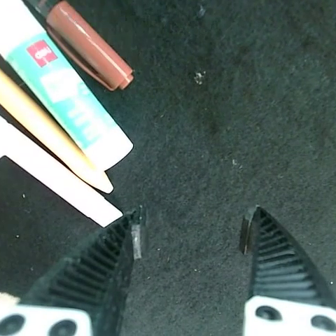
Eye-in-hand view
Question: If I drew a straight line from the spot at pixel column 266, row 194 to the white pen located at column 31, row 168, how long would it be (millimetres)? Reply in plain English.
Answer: The spot at pixel column 266, row 194 and the white pen located at column 31, row 168 are 138 millimetres apart.

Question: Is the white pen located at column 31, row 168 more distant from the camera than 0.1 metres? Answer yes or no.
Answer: yes

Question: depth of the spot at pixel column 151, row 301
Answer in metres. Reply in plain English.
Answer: In camera coordinates, the spot at pixel column 151, row 301 has a depth of 0.208 metres.

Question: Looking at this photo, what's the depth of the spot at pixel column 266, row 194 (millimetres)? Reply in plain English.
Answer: From the lens, the spot at pixel column 266, row 194 is about 198 millimetres away.

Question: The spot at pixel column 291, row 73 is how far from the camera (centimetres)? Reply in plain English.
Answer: In camera coordinates, the spot at pixel column 291, row 73 has a depth of 18.1 centimetres.

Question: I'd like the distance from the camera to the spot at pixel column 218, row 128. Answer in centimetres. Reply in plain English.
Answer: The estimated depth of the spot at pixel column 218, row 128 from the camera is 18.3 centimetres.

